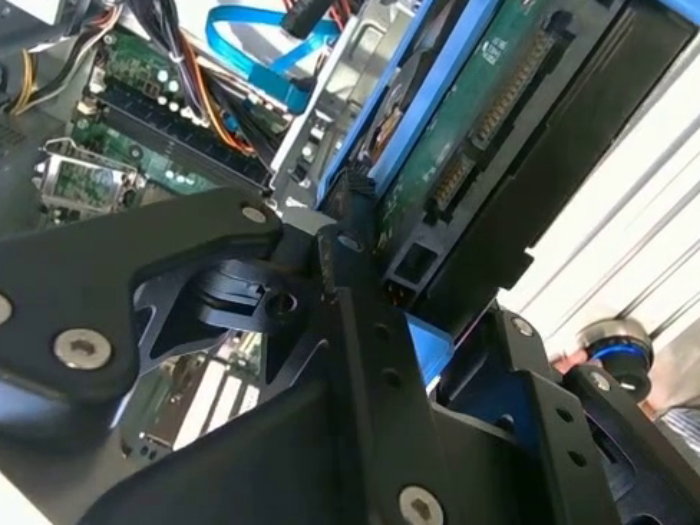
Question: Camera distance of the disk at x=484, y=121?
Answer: Around 4.3 inches

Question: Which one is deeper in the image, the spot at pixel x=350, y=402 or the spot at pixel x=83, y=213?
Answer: The spot at pixel x=83, y=213

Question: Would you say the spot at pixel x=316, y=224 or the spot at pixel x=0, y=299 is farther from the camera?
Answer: The spot at pixel x=316, y=224

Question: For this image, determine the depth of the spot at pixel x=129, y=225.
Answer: Around 3.7 inches

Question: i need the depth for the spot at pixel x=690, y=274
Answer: Around 18.6 inches

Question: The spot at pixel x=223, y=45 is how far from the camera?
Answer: Around 9.1 inches

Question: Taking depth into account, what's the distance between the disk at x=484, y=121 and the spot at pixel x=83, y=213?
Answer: Around 17.6 inches

